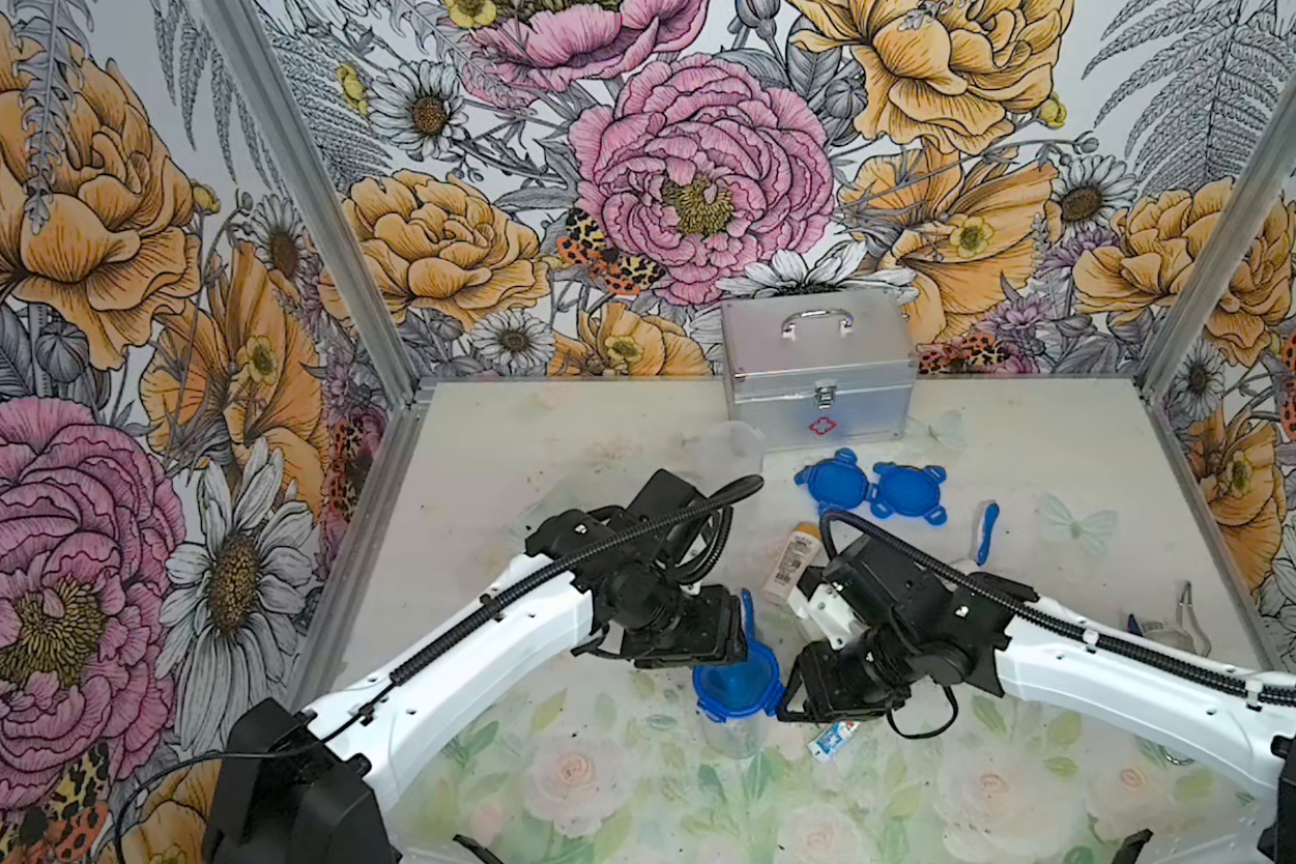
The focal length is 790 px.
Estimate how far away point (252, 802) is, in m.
0.423
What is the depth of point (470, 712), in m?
0.490
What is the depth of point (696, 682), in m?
0.772
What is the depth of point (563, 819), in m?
0.826
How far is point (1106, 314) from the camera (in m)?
1.189
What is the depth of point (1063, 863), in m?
0.801
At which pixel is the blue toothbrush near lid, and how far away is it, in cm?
(990, 514), 107.4 cm
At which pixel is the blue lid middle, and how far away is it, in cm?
(901, 489), 110.1 cm
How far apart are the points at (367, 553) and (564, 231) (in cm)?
50.9
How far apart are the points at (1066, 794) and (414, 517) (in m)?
0.879
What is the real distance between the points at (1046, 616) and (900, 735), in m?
0.195
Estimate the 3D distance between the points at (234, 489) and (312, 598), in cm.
21.7
